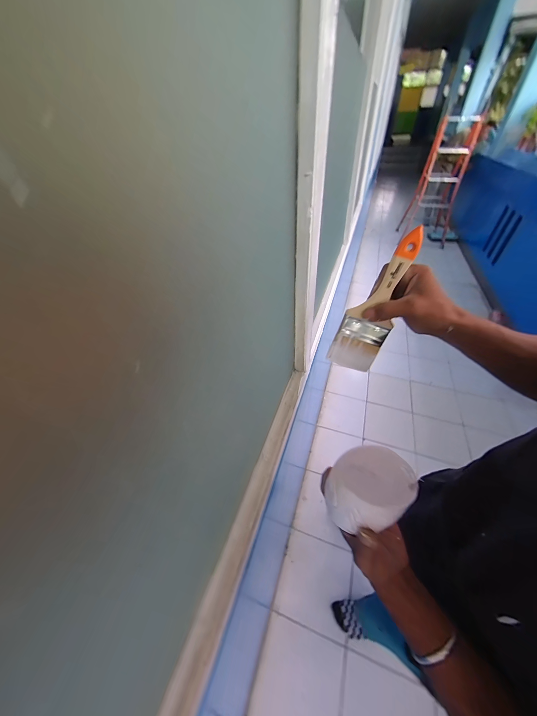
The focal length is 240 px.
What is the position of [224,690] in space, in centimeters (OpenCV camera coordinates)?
(-15.8, 118.6, 86.7)

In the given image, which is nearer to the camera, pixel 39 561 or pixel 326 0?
pixel 326 0

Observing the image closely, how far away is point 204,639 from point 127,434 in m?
0.33

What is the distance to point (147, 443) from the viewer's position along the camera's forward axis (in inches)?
18.64

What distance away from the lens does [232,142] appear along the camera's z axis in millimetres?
345

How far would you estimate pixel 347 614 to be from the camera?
1.02 m

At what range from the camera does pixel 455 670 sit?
0.910 feet

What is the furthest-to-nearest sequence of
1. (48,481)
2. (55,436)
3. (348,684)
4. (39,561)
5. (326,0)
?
1. (348,684)
2. (55,436)
3. (48,481)
4. (39,561)
5. (326,0)

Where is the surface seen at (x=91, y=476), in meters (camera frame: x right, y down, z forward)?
(-0.283, 0.190, 0.390)

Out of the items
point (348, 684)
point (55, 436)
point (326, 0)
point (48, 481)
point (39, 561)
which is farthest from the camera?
point (348, 684)

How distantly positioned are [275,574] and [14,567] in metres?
1.19

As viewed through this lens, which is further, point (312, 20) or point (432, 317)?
point (432, 317)

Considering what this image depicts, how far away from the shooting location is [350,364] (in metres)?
0.40

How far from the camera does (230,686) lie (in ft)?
2.86

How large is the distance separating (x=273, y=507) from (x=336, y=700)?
0.70 metres

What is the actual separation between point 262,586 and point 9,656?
3.798 ft

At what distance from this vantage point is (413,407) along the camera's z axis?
1.79 meters

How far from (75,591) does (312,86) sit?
1.996 ft

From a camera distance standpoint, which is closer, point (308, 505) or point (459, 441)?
point (308, 505)

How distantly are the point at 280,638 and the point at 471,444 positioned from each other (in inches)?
60.63

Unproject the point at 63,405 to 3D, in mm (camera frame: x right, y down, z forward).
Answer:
(-372, 86, 442)

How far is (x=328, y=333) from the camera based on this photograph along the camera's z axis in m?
2.49

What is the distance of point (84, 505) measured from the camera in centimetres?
35.4
